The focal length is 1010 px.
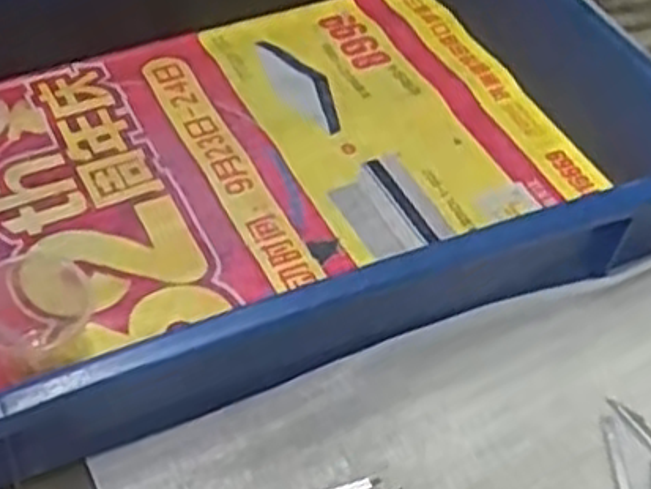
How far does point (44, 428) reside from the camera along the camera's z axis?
375 millimetres

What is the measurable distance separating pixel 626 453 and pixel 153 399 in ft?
0.69

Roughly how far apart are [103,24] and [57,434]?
27.8cm

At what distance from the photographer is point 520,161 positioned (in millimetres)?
570

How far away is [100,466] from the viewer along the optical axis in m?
0.42

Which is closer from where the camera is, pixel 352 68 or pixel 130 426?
pixel 130 426

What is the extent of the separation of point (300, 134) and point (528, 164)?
12.7cm

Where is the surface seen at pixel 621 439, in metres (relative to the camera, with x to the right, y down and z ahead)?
(0.131, 0.087, 0.459)

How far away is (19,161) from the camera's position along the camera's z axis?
53.4cm

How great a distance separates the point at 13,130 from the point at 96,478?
22.6 cm

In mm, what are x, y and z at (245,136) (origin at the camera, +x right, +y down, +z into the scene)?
(-46, -60, 564)

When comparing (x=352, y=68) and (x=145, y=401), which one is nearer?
(x=145, y=401)

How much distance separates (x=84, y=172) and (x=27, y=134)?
45 mm

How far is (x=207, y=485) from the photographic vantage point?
41.5cm

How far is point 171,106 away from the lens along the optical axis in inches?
22.48

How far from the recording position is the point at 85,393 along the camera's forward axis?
14.60 inches

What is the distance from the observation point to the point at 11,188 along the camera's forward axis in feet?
1.71

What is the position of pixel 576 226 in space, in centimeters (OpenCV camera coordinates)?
(11.0, -0.8, 45.9)

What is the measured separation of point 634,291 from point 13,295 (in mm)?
303

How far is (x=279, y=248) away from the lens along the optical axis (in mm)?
513
